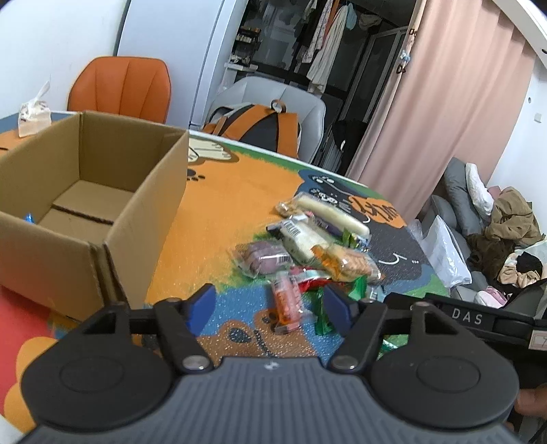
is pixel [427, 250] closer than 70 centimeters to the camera Nope
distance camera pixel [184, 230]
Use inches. 11.2 inches
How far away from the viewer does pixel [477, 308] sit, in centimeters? 11.6 centimeters
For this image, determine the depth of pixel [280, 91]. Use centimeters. 96.1 centimeters
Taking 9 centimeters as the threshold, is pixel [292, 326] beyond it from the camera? Yep
